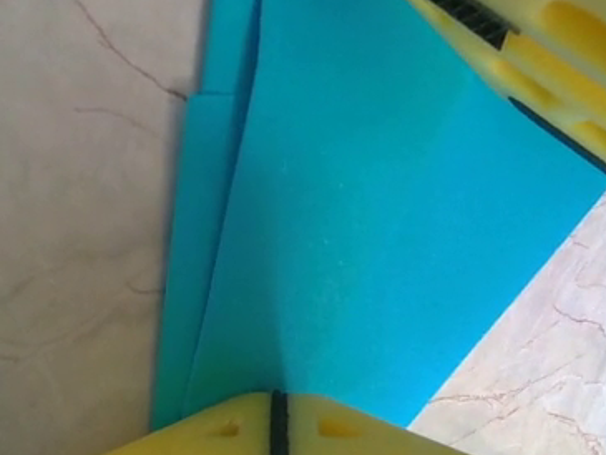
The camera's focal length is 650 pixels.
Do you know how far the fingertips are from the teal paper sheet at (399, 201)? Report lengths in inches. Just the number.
1.5
